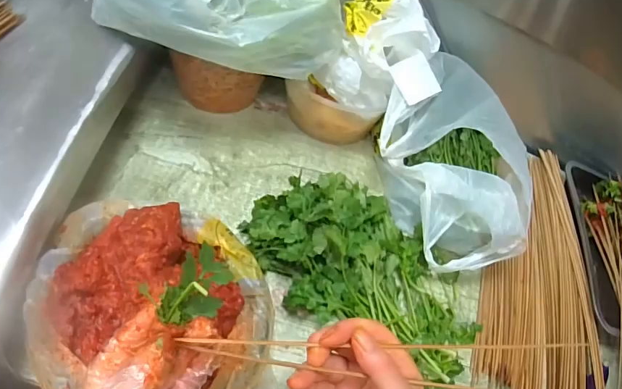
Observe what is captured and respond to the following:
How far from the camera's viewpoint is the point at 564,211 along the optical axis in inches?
24.11

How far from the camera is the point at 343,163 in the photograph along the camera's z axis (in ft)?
1.913

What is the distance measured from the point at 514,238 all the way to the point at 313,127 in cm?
28.3

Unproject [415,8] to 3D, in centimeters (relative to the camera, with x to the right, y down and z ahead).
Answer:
(14.0, -23.3, 51.1)

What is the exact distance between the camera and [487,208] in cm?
46.9

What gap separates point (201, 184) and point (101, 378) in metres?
0.294

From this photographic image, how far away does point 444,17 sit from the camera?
57.9 centimetres

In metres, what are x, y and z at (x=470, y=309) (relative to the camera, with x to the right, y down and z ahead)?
(0.200, 0.128, 0.505)

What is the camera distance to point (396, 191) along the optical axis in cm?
54.6

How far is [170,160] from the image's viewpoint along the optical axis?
521mm

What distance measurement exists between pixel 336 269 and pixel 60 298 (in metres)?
0.265

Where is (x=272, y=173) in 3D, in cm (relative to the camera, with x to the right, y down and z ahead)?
(-4.6, -2.6, 54.5)

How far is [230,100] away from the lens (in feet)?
1.852

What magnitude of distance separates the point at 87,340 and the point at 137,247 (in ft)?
0.307

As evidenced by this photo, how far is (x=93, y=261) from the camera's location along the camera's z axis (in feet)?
1.151

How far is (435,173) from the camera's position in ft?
1.634
